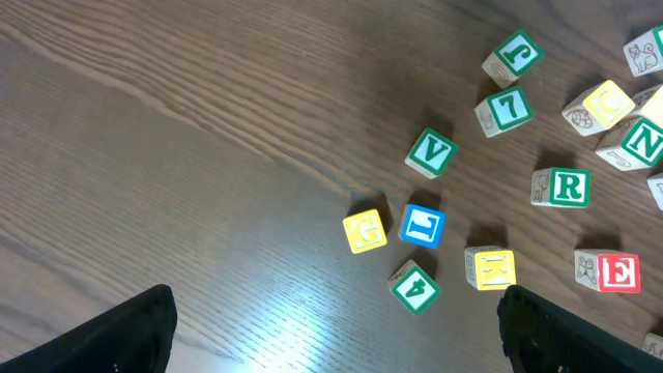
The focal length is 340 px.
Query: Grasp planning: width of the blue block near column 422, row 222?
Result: 3.2 cm
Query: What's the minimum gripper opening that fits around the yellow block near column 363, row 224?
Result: 3.0 cm
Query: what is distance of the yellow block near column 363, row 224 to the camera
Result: 27.6 cm
